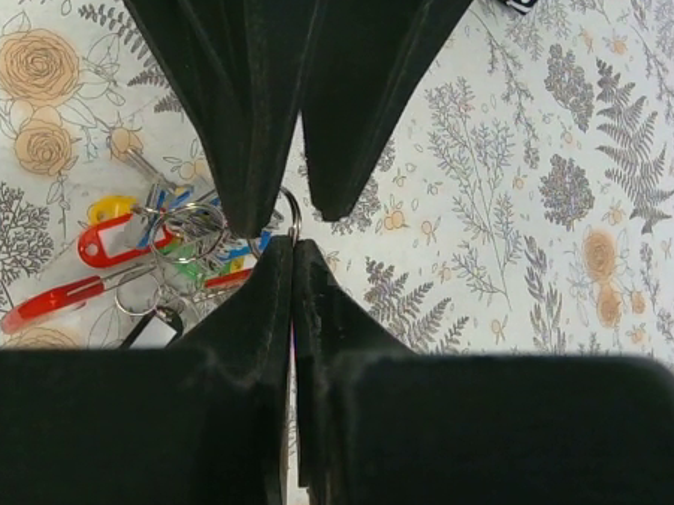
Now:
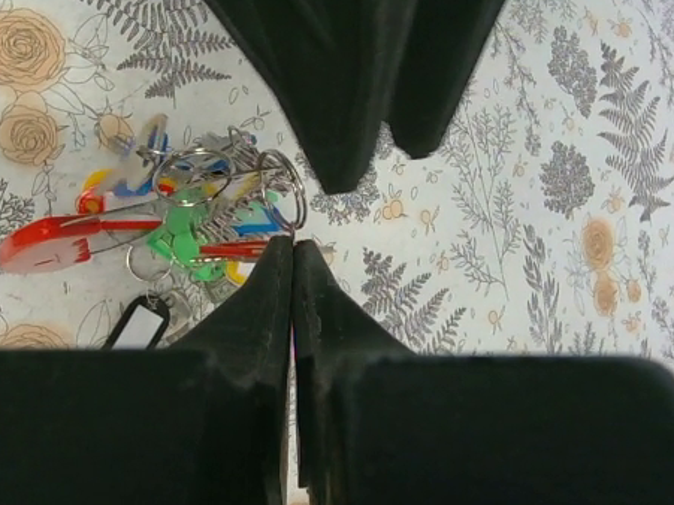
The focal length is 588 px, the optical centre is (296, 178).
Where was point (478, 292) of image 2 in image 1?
[481, 301]
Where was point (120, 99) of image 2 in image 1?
[130, 113]
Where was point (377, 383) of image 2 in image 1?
on the gripper
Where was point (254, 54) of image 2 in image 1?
moved
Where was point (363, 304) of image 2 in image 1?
[366, 311]
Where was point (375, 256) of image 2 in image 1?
[378, 265]
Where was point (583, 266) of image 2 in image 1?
[585, 277]
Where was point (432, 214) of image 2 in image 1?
[433, 225]
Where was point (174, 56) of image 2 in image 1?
hidden
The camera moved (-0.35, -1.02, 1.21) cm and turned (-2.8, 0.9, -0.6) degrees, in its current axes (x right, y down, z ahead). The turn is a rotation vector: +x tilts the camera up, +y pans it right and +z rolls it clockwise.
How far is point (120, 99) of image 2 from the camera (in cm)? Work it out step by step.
In image 1: (130, 113)
Lens distortion: small
Corrected for the turn = (130, 113) rotated by (2.8, -0.9, 0.6) degrees = (120, 82)
Disparity in y = 82 − 99 = -17 px
Pixels from centre = 82 − 178 = -96 px
Depth = (focal length × move down − pixels from centre × move ahead) ÷ disparity = (588 × (-1.02) − (-96) × 1.21) ÷ (-17) = (-599.76 − (-116.16)) ÷ (-17) = -483.6 ÷ (-17) = 28.4 cm
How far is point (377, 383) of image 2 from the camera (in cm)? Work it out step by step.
In image 1: it moves with the camera, so can't triangulate
Estimated depth ≈ 3.3 cm
